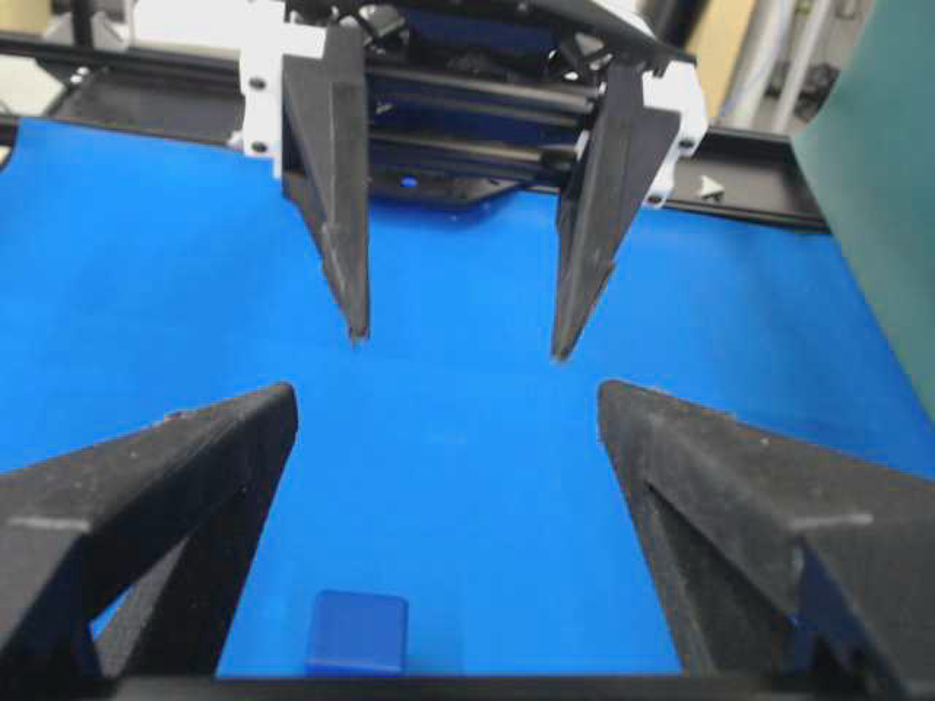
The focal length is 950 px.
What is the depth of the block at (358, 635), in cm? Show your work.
True size ≈ 3.8 cm
Opposite edges: (311, 632), (405, 639)
Size in pixels = √((405 - 311)² + (639 - 632)²) = 94 px
Depth = focal length · true size / size in pixels = 950 · 3.8 / 94 = 38.4 cm
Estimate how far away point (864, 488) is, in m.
0.10
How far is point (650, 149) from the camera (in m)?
0.27
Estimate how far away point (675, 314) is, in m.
0.68
